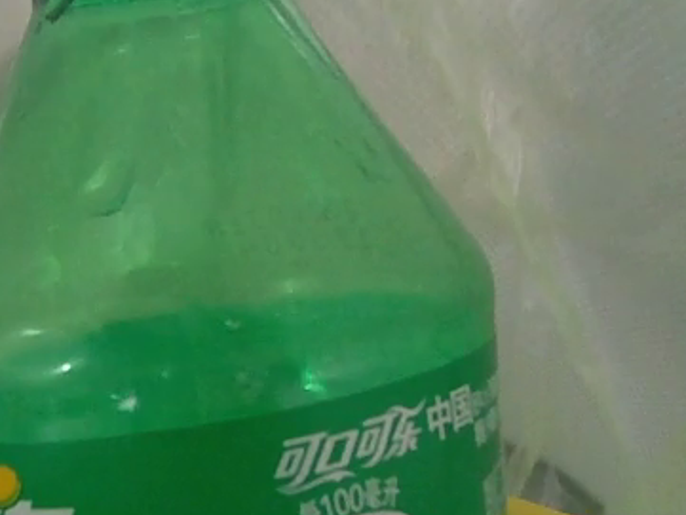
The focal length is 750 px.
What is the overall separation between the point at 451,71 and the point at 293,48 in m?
0.125

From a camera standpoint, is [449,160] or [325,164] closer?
[325,164]

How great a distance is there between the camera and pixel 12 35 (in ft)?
0.817

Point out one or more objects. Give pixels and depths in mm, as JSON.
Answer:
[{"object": "green bottle", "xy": [213, 354], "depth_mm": 56}]

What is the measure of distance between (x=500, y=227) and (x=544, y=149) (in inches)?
1.37

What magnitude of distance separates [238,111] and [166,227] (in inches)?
0.53

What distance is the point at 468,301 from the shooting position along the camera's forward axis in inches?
2.73

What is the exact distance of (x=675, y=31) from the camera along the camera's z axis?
0.169 m

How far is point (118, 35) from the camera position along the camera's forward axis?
0.069 m

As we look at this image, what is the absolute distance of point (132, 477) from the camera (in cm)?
5.3

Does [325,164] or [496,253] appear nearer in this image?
[325,164]

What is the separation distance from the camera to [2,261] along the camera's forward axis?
6.1cm

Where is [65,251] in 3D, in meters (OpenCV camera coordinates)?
(-0.023, 0.000, 0.059)

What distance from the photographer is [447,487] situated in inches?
2.50

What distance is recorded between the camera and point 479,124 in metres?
0.206

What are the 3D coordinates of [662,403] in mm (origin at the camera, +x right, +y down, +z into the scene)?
(96, 44, 240)

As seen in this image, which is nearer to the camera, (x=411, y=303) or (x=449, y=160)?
(x=411, y=303)

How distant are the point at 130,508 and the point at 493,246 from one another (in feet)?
0.668
